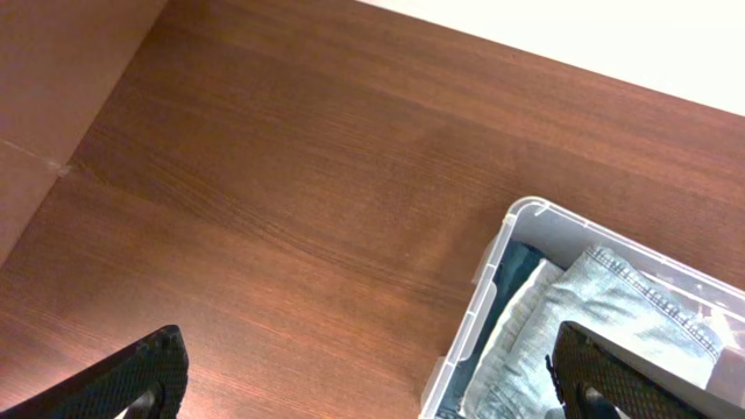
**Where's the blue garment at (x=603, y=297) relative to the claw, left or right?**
right

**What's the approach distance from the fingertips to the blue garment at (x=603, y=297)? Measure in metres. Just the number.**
0.230

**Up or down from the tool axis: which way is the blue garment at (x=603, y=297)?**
down

